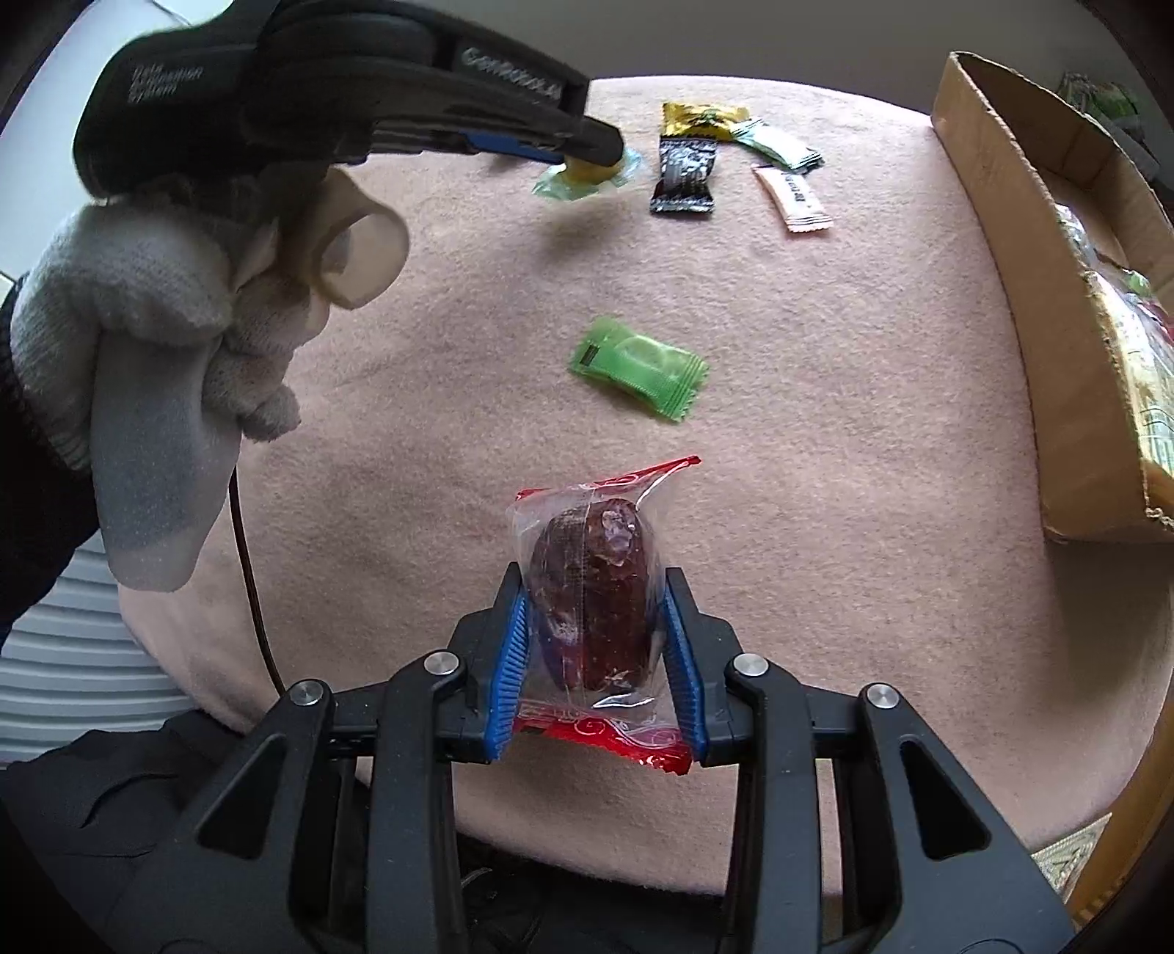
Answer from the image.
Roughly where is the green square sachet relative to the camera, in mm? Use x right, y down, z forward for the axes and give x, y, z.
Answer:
(28, -32, 160)
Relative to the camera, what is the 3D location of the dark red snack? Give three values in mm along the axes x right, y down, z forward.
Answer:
(0, 22, 98)
